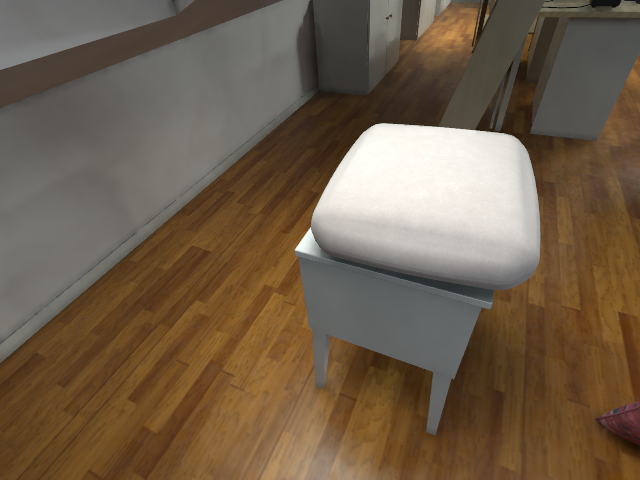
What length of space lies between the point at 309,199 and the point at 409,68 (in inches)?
102.68

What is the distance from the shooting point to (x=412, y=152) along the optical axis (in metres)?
0.830

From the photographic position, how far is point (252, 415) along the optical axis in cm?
123.5

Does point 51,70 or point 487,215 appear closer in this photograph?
point 487,215

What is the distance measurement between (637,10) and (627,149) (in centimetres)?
82.9

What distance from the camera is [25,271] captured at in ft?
4.873

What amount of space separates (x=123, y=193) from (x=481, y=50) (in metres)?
2.288

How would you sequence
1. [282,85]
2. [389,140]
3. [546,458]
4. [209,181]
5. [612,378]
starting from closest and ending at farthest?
[389,140]
[546,458]
[612,378]
[209,181]
[282,85]

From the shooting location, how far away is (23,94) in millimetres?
1273

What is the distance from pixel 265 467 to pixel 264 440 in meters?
0.080

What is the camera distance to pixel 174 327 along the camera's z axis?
153.7cm

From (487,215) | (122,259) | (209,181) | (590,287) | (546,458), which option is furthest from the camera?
(209,181)

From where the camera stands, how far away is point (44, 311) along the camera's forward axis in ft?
5.188

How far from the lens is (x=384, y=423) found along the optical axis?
1.185 metres

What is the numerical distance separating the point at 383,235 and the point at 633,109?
331.0 cm

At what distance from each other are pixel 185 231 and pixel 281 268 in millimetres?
674

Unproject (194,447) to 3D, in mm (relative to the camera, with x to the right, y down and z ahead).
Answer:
(-418, 692, 1171)

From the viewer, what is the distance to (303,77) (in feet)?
10.671

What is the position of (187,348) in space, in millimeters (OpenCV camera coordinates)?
(-548, 449, 1454)

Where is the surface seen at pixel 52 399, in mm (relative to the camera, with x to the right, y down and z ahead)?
(-1013, 604, 1331)

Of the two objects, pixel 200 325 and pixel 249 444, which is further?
pixel 200 325

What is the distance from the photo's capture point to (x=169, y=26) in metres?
1.474

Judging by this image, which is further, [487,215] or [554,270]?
[554,270]
